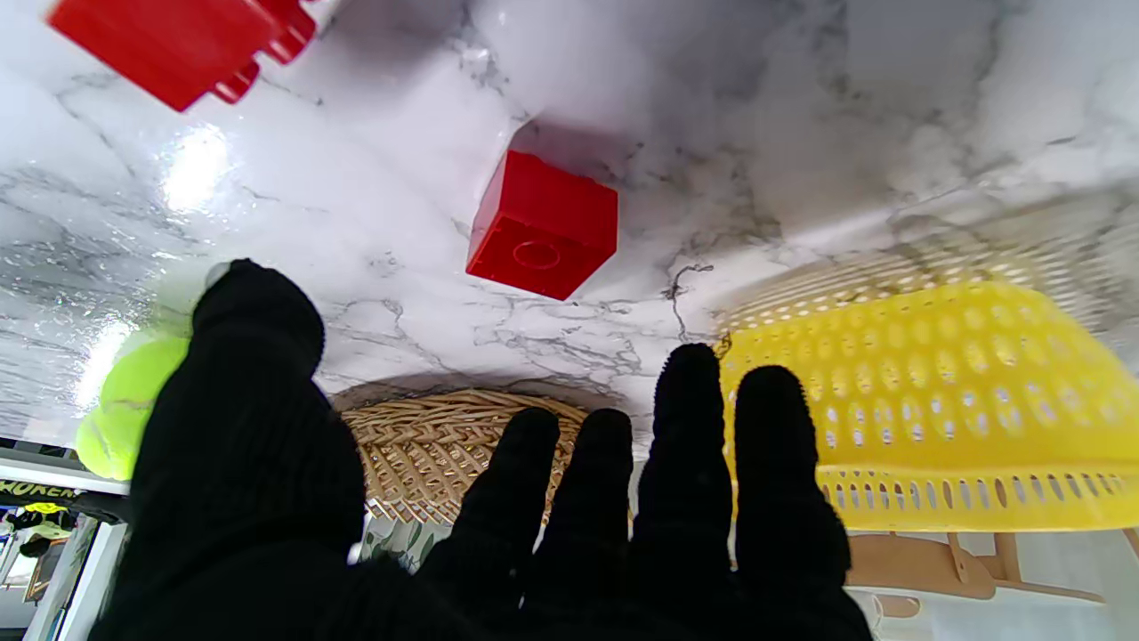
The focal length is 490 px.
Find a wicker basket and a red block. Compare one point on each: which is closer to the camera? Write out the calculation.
Wicker basket: at (424, 437), depth: about 28.0 cm
Red block: at (544, 232), depth: about 11.9 cm
Compare the depths: 11.9 < 28.0
Answer: red block
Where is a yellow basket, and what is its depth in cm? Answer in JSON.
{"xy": [974, 399], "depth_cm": 12.5}
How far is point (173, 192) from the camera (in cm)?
15.0
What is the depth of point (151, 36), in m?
0.068
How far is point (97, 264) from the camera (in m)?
0.196
